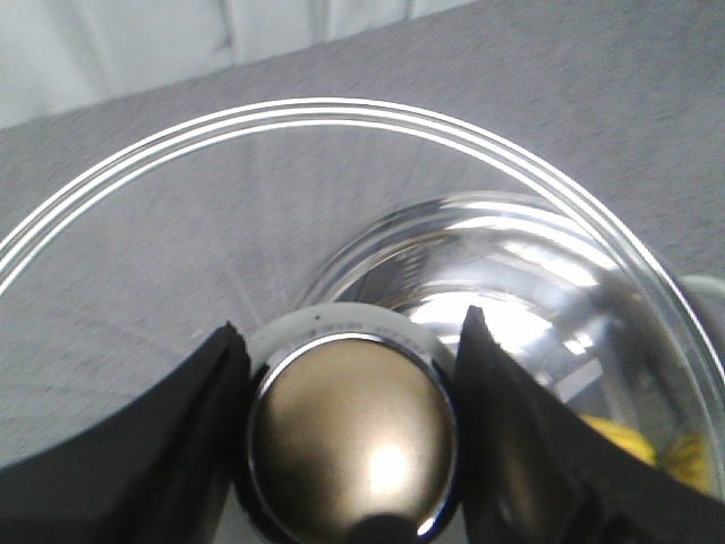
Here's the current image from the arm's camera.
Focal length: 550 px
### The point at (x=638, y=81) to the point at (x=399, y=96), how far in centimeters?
24.2cm

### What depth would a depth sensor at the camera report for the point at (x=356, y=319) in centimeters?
11.4cm

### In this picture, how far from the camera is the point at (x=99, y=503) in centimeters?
6.1cm

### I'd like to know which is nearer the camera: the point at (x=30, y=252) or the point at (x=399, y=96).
the point at (x=30, y=252)

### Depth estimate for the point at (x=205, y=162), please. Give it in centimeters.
50.5cm

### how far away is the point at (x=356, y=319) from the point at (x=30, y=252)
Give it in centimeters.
10.8cm

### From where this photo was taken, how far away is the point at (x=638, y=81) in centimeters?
56.3cm

